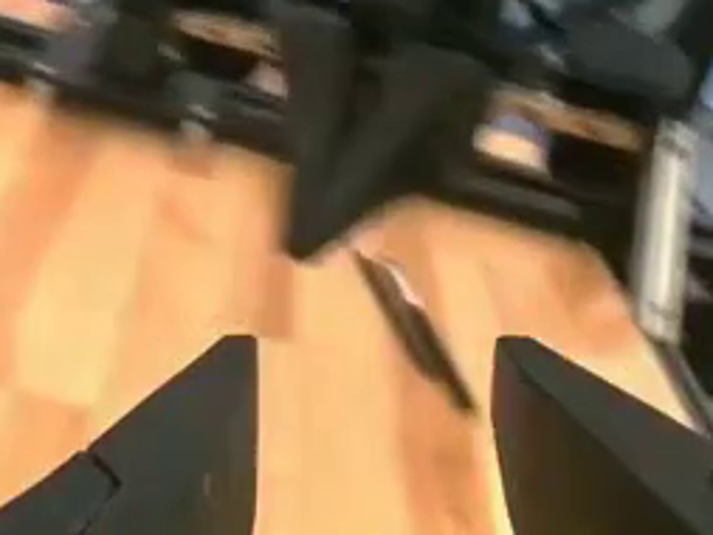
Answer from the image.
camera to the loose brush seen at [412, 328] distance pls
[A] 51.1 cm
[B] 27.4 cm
[A]
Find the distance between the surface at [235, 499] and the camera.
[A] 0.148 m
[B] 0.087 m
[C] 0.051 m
[B]
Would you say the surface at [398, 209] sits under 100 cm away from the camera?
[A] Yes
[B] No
[A]
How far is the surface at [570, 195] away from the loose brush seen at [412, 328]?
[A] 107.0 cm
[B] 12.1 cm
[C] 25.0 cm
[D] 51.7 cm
[C]
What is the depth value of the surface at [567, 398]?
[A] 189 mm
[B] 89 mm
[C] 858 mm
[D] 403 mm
[B]
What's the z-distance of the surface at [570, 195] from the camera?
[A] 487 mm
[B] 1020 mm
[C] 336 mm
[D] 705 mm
[D]
